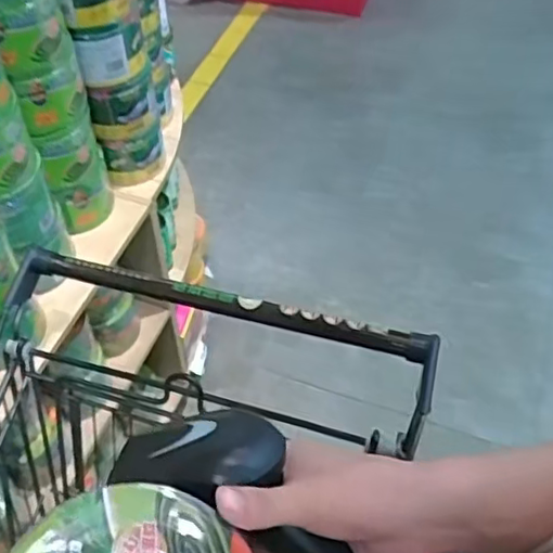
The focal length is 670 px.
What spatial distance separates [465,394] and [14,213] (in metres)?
1.351

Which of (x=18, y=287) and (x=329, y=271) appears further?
(x=329, y=271)

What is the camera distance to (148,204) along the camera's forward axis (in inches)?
48.30

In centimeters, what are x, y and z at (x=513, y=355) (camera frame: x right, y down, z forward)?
(64.8, 21.6, 191.4)

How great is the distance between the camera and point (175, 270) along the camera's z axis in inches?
60.85

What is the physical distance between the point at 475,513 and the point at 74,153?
2.736 feet

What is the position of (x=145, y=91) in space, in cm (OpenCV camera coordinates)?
(-22.4, -31.7, 112.1)

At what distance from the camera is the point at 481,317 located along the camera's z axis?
203.2 cm

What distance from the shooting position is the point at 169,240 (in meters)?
1.511

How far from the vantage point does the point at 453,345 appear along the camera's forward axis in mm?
1908

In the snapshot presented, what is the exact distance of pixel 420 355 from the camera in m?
0.739

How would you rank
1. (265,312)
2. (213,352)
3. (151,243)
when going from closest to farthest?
(265,312) → (151,243) → (213,352)

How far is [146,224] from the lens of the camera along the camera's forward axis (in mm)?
1248

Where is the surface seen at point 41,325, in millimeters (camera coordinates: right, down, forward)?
(-373, 78, 1033)

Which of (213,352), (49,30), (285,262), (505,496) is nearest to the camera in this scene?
(505,496)

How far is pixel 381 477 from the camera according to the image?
0.377m

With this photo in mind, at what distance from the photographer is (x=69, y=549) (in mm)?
328

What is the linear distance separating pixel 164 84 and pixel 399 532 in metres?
1.129

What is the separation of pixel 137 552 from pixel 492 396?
5.480 feet

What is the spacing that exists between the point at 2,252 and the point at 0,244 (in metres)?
0.015

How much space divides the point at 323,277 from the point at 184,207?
1.989 feet

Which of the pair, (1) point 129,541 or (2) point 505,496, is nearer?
(1) point 129,541

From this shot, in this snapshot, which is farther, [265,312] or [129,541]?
[265,312]
